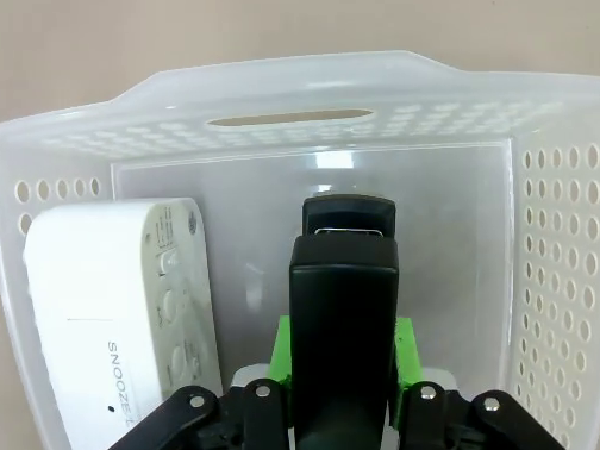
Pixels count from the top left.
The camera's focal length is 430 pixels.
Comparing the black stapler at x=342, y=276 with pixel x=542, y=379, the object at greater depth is pixel x=542, y=379.
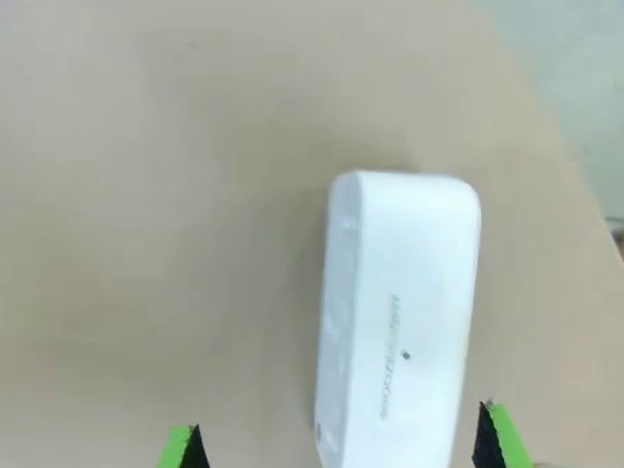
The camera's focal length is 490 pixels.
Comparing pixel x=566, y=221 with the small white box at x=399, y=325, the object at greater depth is pixel x=566, y=221.
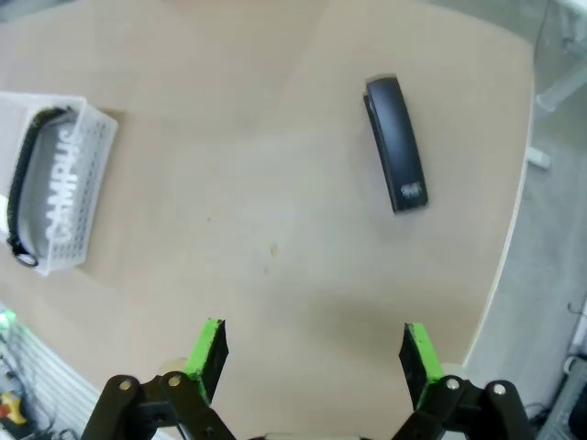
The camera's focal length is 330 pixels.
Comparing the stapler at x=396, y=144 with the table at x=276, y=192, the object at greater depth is the table.
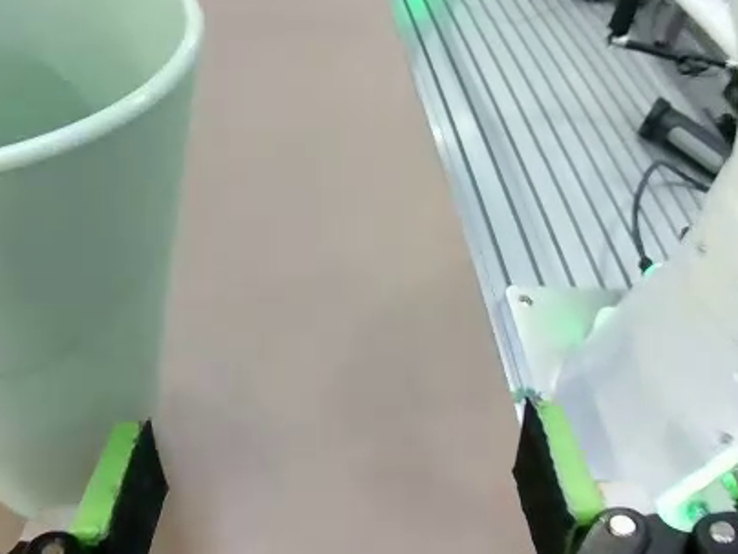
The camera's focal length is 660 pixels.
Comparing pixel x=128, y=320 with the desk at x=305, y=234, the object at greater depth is the desk at x=305, y=234.
